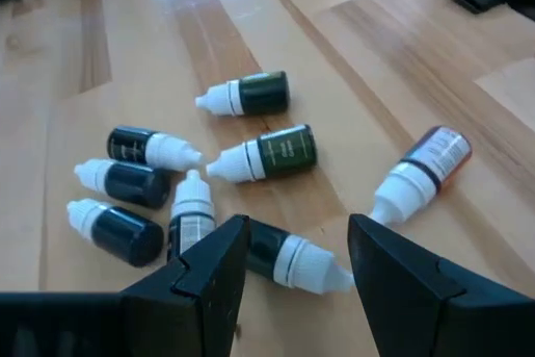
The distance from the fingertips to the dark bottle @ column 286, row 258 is 0.011 m.
